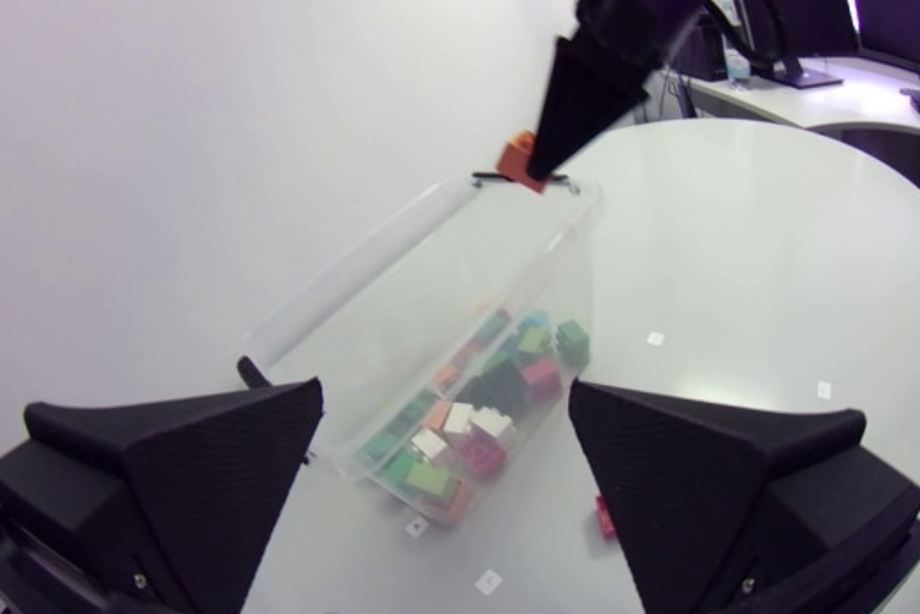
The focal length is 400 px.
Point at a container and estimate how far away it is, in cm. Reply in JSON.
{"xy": [435, 326], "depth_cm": 42.1}
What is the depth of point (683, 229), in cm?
48.5
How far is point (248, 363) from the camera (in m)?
0.26
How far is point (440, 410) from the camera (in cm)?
22.5
